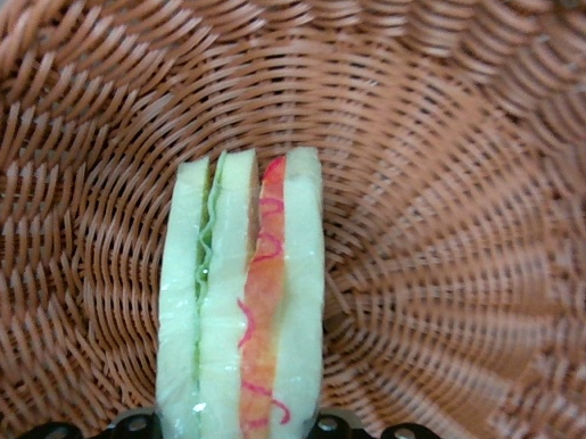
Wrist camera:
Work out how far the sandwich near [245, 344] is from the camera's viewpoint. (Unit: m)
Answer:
About 0.120 meters.
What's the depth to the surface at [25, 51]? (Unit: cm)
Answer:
Around 14.8 centimeters.
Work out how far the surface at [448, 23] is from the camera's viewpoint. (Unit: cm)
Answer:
About 15.9 centimeters.
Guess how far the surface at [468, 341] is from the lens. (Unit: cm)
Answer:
Around 19.1 centimeters.
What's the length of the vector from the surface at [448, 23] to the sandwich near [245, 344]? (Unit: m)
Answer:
Somewhere around 0.129 meters.
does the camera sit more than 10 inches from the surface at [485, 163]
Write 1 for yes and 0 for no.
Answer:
0
